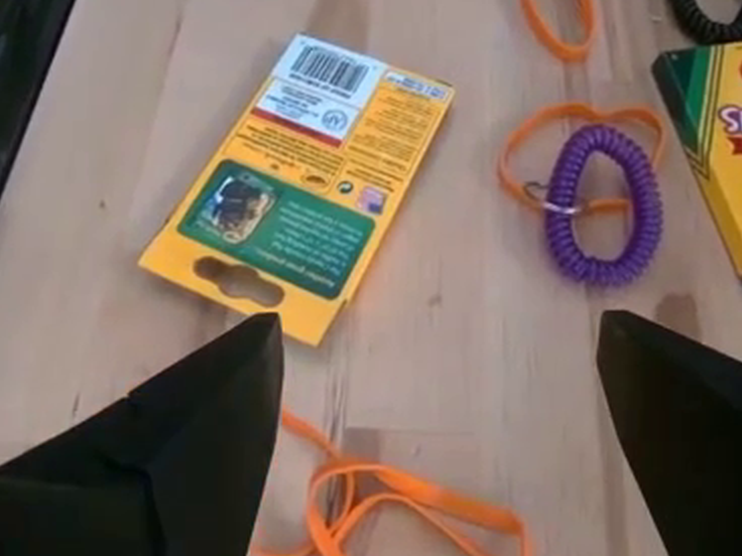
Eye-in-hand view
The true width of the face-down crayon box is 71 millimeters.
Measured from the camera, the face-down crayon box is 237 millimeters away.
